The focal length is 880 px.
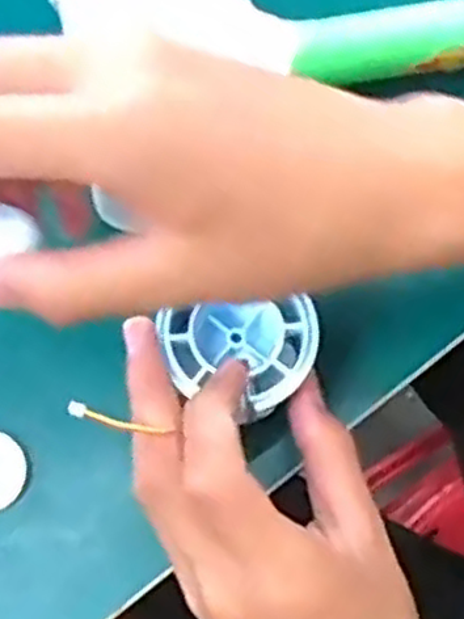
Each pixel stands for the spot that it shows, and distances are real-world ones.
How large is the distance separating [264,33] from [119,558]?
212 millimetres

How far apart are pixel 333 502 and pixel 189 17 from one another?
0.634ft

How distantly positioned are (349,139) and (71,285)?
86mm

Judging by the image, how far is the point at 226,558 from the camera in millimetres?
275

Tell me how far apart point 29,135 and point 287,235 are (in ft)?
0.235

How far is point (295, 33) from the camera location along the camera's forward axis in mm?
354

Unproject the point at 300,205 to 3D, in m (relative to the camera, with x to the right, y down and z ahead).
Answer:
(0.018, -0.028, 0.237)

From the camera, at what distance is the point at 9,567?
33.6cm

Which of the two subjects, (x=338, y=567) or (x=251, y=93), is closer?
(x=251, y=93)

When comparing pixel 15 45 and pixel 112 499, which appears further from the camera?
pixel 112 499

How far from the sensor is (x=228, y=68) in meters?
0.238

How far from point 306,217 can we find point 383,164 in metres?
0.026

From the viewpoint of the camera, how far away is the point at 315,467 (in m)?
0.310

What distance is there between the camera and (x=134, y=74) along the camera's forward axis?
228 millimetres

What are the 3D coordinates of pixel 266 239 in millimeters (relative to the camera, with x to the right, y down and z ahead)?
(9, -19, 239)

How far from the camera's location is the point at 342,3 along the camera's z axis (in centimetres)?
42.3

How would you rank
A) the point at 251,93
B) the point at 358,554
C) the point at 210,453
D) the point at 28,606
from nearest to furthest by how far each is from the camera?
the point at 251,93 → the point at 210,453 → the point at 358,554 → the point at 28,606

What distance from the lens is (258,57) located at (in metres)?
0.354

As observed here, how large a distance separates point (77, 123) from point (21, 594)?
194 mm

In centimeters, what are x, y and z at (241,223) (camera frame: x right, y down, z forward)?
(0.3, -2.3, 23.6)

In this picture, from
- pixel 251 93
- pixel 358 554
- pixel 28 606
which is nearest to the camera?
pixel 251 93

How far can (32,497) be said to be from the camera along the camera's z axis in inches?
13.52

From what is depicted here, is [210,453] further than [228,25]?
No
